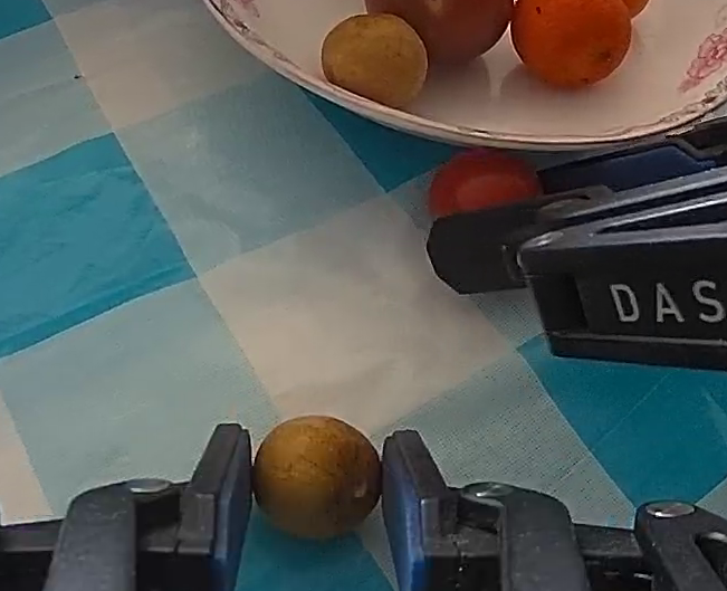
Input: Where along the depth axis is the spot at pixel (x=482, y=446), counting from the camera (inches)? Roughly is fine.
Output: About 7 inches from the camera.
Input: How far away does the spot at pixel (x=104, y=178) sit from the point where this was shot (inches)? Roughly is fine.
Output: It's 9 inches away.
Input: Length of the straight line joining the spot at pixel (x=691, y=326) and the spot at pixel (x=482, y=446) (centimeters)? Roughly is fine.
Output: I get 9 centimeters.
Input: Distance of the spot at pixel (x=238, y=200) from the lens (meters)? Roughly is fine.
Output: It's roughly 0.22 meters from the lens.
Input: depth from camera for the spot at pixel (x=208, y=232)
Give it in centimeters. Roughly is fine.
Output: The spot at pixel (x=208, y=232) sits about 21 centimeters away.
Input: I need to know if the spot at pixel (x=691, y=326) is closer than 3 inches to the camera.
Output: No
